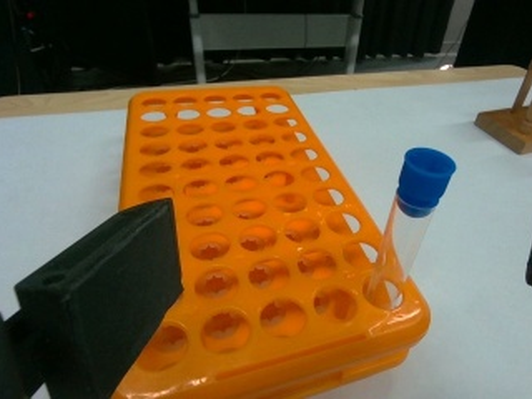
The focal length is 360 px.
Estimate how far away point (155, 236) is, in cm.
7.6
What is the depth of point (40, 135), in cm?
31.0
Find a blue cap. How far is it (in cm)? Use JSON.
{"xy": [428, 165], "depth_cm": 11.9}
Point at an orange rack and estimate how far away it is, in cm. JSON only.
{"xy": [273, 331], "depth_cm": 14.2}
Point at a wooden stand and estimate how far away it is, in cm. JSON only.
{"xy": [521, 125], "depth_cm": 36.9}
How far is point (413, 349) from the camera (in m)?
0.191
